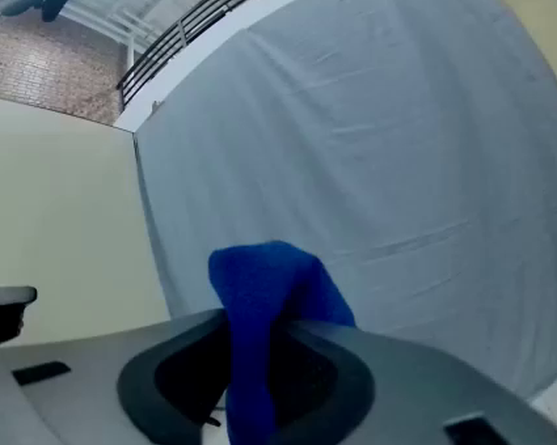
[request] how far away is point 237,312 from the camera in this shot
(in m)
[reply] Its depth is about 0.091 meters.
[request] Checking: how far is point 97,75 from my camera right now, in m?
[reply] Depth: 1.902 meters.
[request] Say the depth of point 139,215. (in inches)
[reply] 36.4 inches or so.
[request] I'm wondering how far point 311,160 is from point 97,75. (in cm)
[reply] My estimate is 389.6 centimeters.
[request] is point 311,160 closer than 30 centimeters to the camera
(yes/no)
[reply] No.
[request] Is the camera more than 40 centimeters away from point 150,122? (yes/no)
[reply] Yes.
